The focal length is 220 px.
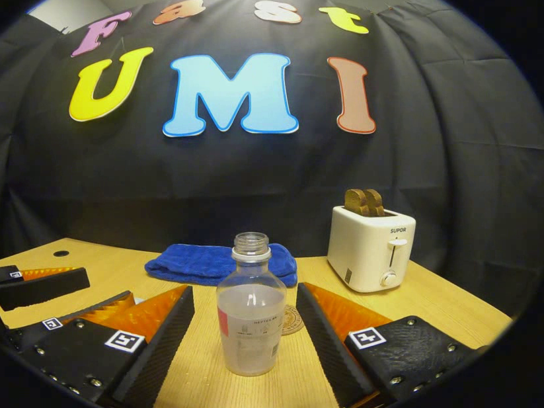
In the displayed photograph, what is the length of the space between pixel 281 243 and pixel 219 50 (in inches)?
26.87

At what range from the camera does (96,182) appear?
45.2 cm

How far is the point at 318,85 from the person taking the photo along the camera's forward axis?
1.711ft

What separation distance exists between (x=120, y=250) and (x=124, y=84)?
58.1cm

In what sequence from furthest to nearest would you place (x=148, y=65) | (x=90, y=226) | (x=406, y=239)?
1. (x=90, y=226)
2. (x=148, y=65)
3. (x=406, y=239)

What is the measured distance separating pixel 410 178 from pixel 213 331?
2.340 ft

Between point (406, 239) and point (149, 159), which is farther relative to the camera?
point (149, 159)

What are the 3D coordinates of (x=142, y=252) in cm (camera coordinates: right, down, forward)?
(-37.0, 16.5, 50.9)

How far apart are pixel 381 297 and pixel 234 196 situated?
1.402ft

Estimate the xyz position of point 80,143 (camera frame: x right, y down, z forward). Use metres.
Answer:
(-0.597, -0.218, 0.422)

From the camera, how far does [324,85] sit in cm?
52.5

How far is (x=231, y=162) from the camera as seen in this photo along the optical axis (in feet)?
1.643

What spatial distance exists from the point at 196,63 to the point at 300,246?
26.48 inches

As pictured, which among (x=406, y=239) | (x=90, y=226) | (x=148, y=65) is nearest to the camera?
(x=406, y=239)

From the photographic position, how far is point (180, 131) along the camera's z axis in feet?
1.531

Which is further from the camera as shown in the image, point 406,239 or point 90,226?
point 90,226

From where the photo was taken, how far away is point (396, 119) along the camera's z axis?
0.567 metres

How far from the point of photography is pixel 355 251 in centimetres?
35.9

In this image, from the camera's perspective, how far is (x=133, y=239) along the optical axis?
1.655 ft

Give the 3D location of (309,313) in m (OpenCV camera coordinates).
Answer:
(0.026, 0.078, 0.114)

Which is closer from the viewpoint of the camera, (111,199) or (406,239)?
(406,239)

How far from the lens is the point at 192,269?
0.390 metres

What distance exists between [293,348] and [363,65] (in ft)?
2.934
